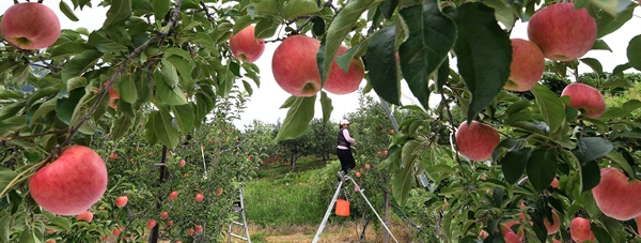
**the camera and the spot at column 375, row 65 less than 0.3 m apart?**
nope

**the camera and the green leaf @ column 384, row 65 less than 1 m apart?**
yep

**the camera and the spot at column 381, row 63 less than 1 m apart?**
yep

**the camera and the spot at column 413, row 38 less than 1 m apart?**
yep

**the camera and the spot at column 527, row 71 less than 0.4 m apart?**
nope

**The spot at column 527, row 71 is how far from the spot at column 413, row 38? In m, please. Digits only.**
0.338

